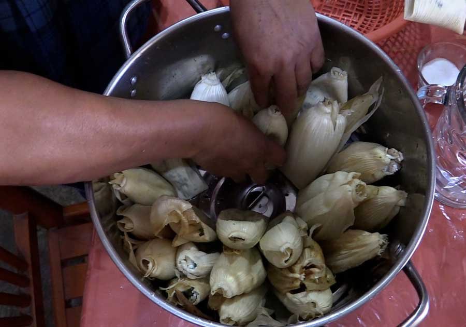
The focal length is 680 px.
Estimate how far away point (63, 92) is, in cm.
62.9
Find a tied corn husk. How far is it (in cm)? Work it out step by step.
Pixel: (313, 142)
Endpoints: (293, 183), (334, 101)
Size in pixels = sqrt((334 - 293)**2 + (183 - 101)**2) = 92 px
Actual size ~ 11.0 cm
Depth = focal length * actual size / size in pixels = 680 * 11.0 / 92 = 81.3 cm
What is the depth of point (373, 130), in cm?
88.0
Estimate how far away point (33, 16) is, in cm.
79.9
